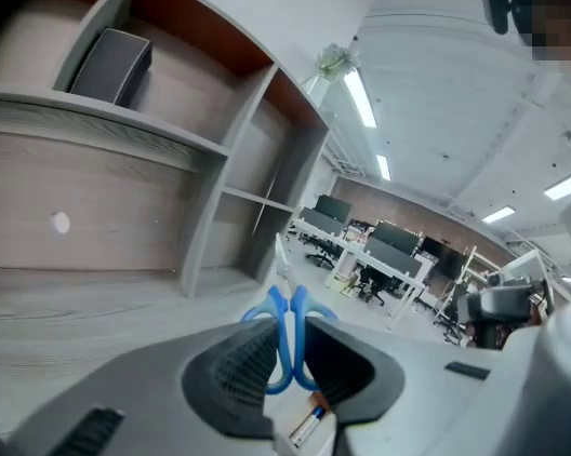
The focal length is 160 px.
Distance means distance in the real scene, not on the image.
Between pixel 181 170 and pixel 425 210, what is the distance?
5.214 m

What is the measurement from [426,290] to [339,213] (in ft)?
10.786

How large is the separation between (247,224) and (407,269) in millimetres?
2113

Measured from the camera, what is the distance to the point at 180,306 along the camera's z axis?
29.2cm

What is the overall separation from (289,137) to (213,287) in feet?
1.669

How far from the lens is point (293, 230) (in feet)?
13.876

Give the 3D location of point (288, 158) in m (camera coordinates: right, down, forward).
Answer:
(0.008, -0.228, 0.507)

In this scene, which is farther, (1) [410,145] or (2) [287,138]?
(1) [410,145]

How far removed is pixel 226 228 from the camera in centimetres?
48.0

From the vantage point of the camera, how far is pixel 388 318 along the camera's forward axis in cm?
198.4

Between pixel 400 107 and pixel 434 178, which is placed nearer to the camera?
pixel 400 107

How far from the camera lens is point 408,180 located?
11.527ft

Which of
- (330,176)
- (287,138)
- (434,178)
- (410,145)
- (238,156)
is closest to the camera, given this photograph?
(238,156)

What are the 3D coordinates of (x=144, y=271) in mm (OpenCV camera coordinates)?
(-362, 106, 327)

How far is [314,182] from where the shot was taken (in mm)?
4744

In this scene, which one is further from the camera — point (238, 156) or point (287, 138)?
point (287, 138)

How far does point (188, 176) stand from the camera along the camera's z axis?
345 mm

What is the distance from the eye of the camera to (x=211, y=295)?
0.369 metres

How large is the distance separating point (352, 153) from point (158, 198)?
14.522ft

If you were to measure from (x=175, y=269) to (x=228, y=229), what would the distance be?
0.193 m

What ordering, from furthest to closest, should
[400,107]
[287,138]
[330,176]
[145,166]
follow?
[330,176] > [400,107] > [287,138] > [145,166]

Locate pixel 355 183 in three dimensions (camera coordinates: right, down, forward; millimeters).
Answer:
(2241, -1475, 4907)

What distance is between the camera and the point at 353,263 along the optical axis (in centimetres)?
232.7
